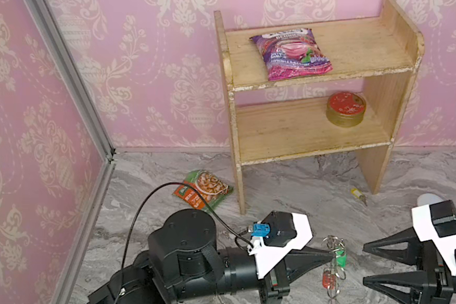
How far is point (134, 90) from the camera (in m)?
1.104
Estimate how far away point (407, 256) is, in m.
0.536
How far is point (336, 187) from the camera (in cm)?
114.1
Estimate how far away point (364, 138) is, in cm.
96.8
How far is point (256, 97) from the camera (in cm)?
113.0
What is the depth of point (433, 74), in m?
1.067
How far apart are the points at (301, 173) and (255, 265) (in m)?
0.731
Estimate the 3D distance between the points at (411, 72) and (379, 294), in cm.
51.0
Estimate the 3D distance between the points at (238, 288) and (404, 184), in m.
0.814
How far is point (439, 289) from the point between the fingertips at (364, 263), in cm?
10.1
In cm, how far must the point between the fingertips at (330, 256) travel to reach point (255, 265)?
11.1
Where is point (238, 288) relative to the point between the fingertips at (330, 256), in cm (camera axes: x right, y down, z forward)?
-11.9, 2.9, -4.8
